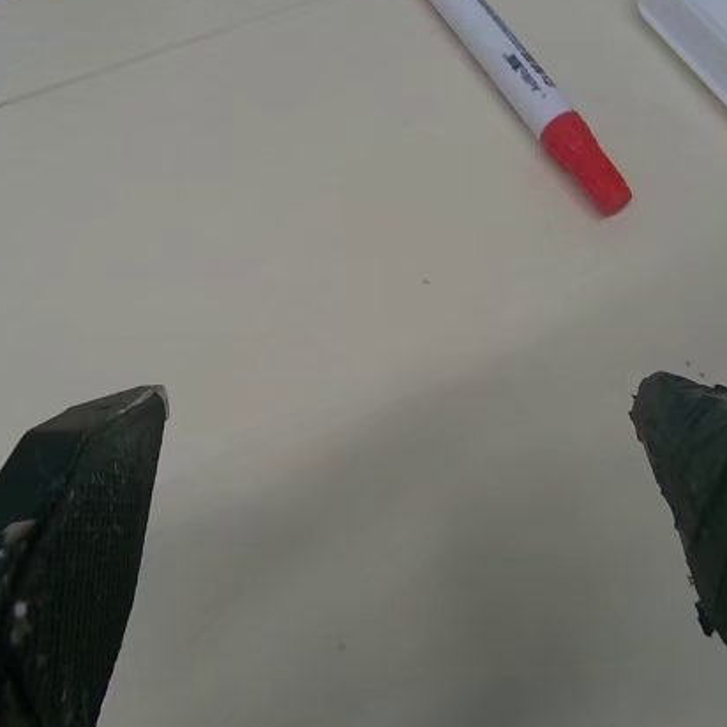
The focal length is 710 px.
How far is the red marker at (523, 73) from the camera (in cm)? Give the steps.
True size ≈ 1.4 cm
Endpoints: (500, 92), (537, 62)
Size in the image = √((537 - 500)² + (92 - 62)²) = 48 px
Distance from the camera = focal length · true size / size in the image = 710 · 1.4 / 48 = 20.7 cm
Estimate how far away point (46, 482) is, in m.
0.068
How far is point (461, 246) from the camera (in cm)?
19.6
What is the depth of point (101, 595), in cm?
7.5
